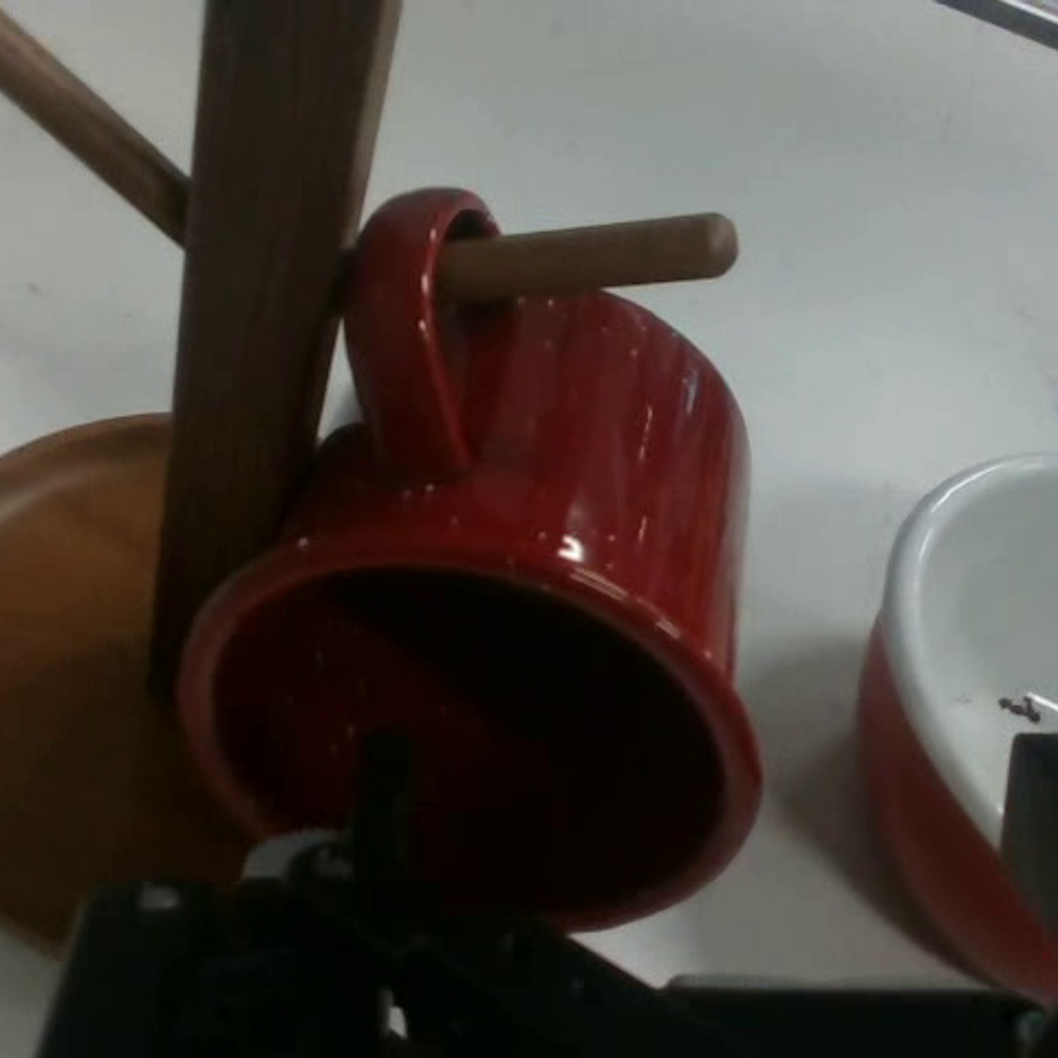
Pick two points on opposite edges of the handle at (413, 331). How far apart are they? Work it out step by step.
Actual span ≈ 4.9 cm
Edges: (397, 477), (430, 190)
Span in pixels = sqrt((430 - 397)^2 + (477 - 190)^2) = 289 px
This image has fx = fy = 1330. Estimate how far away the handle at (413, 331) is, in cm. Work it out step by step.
Depth = focal length * actual span / span in pixels = 1330 * 4.9 / 289 = 22.6 cm
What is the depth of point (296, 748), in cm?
27.6
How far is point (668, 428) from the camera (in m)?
0.247
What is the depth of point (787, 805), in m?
0.357
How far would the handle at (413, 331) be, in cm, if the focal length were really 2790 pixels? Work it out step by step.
Depth = focal length * actual span / span in pixels = 2790 * 4.9 / 289 = 47.3 cm
